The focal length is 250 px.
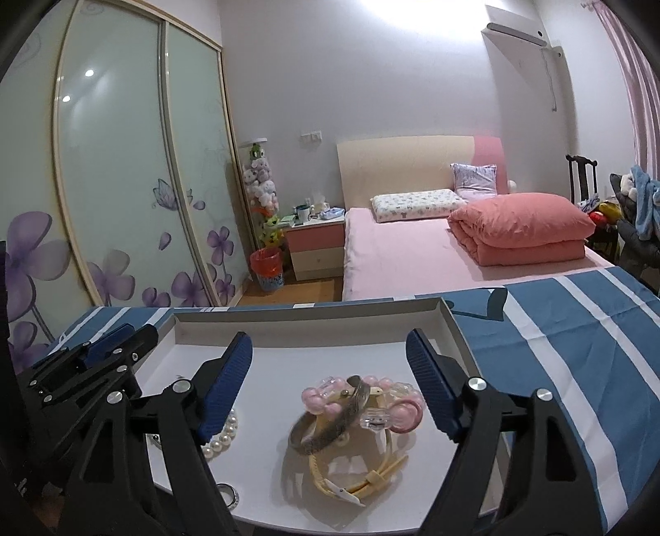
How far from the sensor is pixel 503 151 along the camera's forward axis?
1728 mm

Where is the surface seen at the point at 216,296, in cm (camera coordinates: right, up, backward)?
(-76.4, -19.2, -158.9)

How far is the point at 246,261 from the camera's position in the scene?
2.132 metres

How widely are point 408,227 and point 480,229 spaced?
587 millimetres

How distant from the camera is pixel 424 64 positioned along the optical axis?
60.08 inches

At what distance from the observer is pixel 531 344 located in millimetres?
188

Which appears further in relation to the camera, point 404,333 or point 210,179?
point 210,179

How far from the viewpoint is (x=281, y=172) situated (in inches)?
80.33

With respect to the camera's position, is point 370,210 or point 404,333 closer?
point 404,333

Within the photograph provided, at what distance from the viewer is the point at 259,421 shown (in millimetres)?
176

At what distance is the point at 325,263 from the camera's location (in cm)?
194.9

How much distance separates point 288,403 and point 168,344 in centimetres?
18.5

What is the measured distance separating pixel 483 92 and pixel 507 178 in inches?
32.35

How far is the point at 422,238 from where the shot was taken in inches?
51.56

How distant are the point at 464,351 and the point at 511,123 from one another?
252.7 centimetres

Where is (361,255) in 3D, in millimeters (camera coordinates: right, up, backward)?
(155, 62, -1237)

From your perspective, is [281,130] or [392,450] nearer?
[392,450]

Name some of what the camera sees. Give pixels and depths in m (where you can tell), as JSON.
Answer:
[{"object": "small ring", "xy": [228, 494]}, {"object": "grey metal cuff", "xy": [334, 425], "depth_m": 0.131}, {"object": "yellow watch strap", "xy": [371, 478], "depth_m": 0.106}, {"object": "pink bead bracelet", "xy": [326, 402]}, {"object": "pearl strand", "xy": [223, 441]}]
